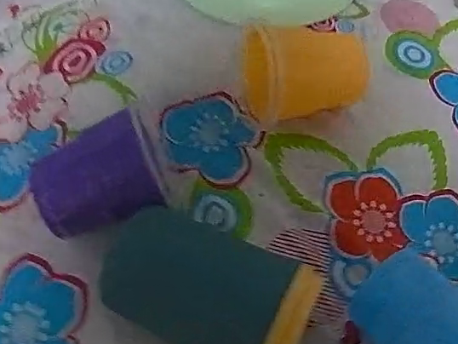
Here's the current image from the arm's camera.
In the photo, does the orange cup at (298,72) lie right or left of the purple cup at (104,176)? Right.
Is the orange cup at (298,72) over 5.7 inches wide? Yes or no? No.
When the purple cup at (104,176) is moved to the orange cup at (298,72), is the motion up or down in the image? Up.
